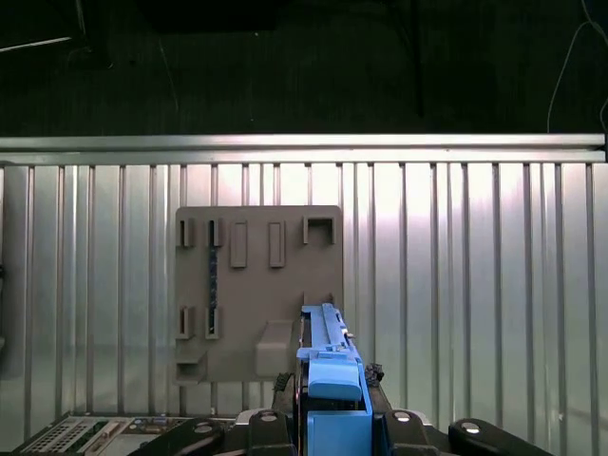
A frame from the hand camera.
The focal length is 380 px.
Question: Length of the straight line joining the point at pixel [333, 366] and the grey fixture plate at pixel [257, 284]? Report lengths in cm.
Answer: about 33.4 cm

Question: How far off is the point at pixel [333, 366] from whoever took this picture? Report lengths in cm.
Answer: about 13.4 cm

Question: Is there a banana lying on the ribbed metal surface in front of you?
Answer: No, there isn't.

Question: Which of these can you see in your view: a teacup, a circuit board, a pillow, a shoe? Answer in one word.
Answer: Board

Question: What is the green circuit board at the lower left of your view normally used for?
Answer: Connecting electronic components

